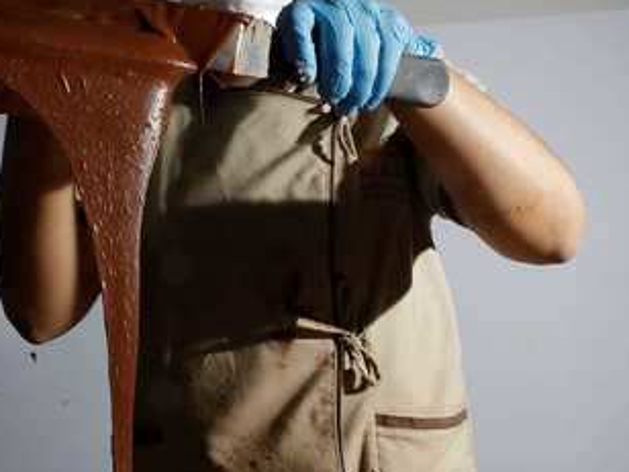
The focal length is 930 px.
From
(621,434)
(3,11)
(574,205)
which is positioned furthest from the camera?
(621,434)

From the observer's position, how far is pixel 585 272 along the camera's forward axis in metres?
2.25

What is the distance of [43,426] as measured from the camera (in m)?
2.50

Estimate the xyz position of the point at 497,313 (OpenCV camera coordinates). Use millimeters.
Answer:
(441, 192, 2294)

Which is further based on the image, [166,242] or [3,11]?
[166,242]

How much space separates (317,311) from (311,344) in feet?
0.16

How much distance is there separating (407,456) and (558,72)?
125cm

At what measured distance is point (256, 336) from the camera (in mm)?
1342

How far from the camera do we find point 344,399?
130cm

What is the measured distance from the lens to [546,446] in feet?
7.39

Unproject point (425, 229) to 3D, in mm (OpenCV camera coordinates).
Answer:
(168, -7, 1443)

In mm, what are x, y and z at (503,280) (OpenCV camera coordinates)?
(454, 113, 2293)

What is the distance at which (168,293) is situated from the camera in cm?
141

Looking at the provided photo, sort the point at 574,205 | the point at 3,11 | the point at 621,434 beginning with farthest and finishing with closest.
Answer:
the point at 621,434 > the point at 574,205 > the point at 3,11

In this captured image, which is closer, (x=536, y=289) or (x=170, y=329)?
(x=170, y=329)

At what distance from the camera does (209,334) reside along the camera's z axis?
1.36m

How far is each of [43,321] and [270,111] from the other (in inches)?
19.0

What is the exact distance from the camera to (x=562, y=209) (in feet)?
4.20

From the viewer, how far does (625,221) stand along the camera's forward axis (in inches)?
87.6

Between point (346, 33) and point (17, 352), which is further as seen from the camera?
point (17, 352)

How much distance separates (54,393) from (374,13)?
1.74 metres

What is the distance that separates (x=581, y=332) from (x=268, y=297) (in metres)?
1.14

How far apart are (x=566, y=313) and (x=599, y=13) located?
2.27ft
